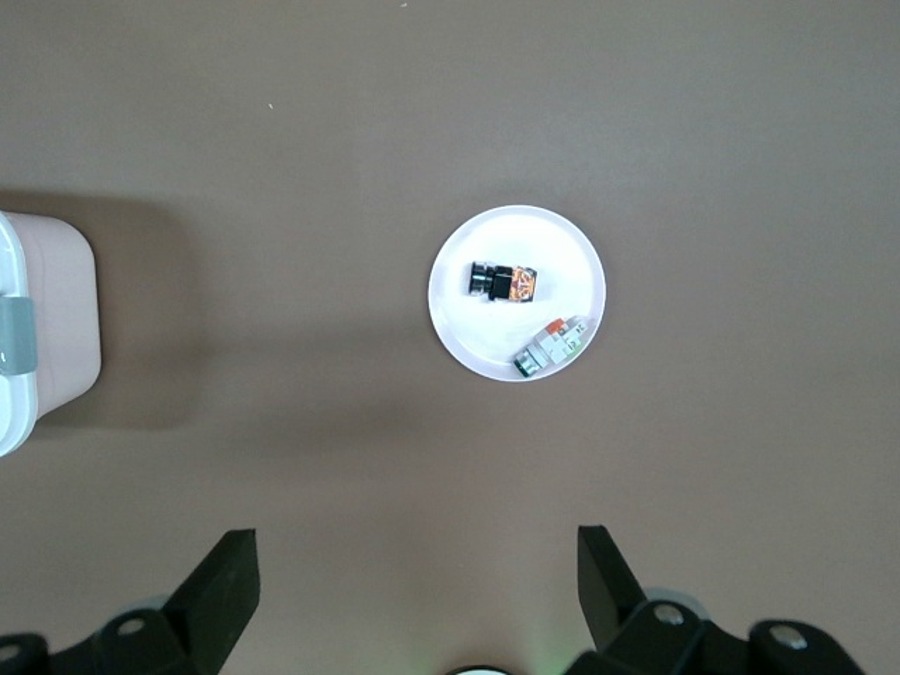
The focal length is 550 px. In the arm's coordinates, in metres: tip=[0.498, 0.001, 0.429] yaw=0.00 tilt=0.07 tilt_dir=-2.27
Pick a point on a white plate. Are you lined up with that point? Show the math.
White plate: at (483, 331)
Spot straight below the gripper: (457, 326)
Gap right in the image ≈ 0.027 m
Gap up in the image ≈ -0.005 m
Image right, in the arm's axes = (cos(yaw), sin(yaw)) = (cos(0.00), sin(0.00)) = (1.000, 0.000)
Image up, in the arm's axes = (-sin(yaw), cos(yaw)) = (0.000, 1.000)
Move = gap right · image right + gap up · image up = 0.027 · (1.000, 0.000) + (-0.005) · (0.000, 1.000) = (0.027, -0.005) m
New position = tip + move = (0.498, 0.001) + (0.027, -0.005) = (0.525, -0.004) m
Length of the move = √(0.027² + (-0.005)²) = 0.027 m
Lined up (within 0.02 m)? 0.027 ≥ 0.02, so no
